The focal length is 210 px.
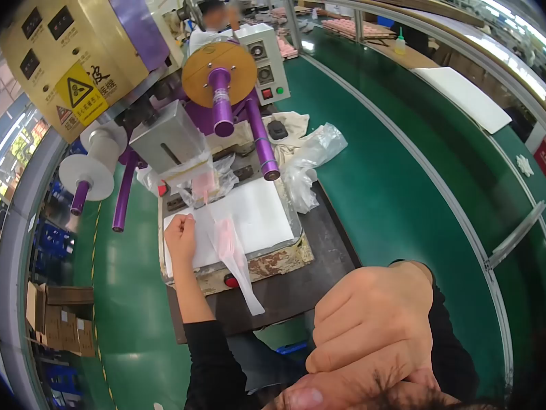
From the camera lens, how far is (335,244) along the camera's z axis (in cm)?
51.8

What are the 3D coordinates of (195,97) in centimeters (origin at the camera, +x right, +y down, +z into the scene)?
(-15.5, -21.4, 36.1)

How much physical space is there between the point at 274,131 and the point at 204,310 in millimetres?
536

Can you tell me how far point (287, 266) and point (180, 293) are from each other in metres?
0.263

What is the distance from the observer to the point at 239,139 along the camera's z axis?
63.2cm

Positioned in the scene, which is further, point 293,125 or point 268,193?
point 293,125

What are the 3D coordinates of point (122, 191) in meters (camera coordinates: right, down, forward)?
(-0.354, -0.030, 0.403)

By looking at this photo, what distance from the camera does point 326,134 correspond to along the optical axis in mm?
515

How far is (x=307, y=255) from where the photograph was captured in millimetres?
509

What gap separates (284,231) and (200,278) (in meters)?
0.239

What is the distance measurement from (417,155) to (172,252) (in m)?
0.702

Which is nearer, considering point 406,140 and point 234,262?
point 234,262

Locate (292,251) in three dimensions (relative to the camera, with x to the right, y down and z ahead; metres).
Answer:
(0.043, 0.106, 0.472)

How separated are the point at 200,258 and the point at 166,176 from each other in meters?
0.214

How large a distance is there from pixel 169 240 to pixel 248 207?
20.5 centimetres

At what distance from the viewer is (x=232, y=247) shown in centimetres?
45.8

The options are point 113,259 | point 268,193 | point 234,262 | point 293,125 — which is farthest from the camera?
point 113,259

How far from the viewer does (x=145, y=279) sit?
197.9cm

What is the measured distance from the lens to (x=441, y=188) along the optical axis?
437 mm

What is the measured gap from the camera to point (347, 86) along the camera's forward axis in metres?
0.707

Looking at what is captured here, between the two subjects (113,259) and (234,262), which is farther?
(113,259)

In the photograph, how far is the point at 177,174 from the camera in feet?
1.482

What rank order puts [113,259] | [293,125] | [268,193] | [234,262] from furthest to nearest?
[113,259] → [293,125] → [268,193] → [234,262]
